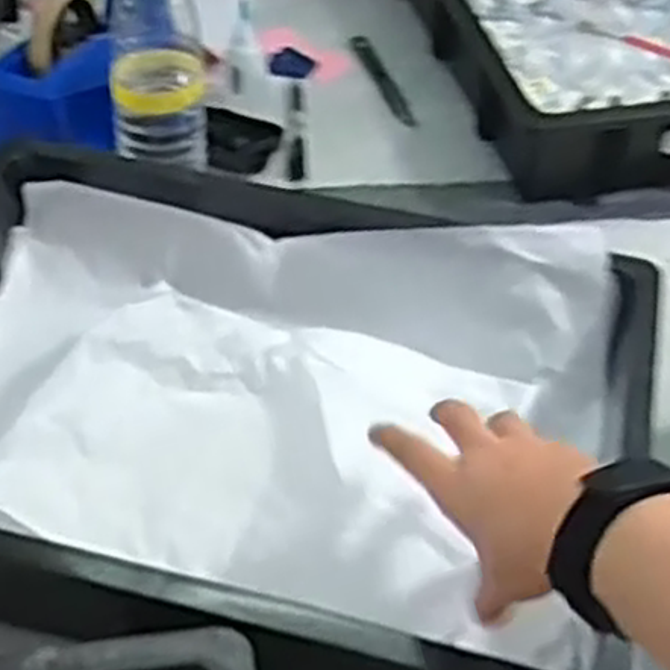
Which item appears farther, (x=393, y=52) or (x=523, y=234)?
(x=393, y=52)

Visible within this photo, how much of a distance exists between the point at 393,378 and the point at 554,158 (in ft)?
0.85

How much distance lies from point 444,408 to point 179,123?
14.34 inches

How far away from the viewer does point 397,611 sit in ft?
1.95

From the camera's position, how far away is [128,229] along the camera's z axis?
2.555 feet

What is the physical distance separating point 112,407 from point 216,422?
62 millimetres

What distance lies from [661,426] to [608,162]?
21.5 cm

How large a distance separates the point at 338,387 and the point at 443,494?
0.583 feet

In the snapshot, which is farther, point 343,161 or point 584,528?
point 343,161

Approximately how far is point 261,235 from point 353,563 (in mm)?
239

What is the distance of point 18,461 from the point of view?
0.66 meters

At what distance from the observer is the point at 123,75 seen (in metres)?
0.81

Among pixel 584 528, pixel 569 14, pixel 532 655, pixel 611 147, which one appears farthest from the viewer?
pixel 569 14

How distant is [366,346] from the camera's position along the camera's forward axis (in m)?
0.75

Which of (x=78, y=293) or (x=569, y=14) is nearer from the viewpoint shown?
(x=78, y=293)

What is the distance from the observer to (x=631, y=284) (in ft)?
2.34

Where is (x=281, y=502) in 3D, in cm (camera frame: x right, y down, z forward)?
(-3.0, 9.2, 64.9)

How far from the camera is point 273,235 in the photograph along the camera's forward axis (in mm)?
751

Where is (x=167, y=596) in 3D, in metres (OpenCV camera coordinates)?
(-0.077, 0.119, 0.545)

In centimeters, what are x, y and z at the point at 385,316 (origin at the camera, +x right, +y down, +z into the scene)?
(3.4, -1.3, 77.3)

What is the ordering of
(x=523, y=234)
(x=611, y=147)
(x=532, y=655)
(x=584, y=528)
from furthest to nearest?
1. (x=611, y=147)
2. (x=523, y=234)
3. (x=532, y=655)
4. (x=584, y=528)

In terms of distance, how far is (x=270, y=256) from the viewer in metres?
0.75

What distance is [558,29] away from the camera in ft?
3.33
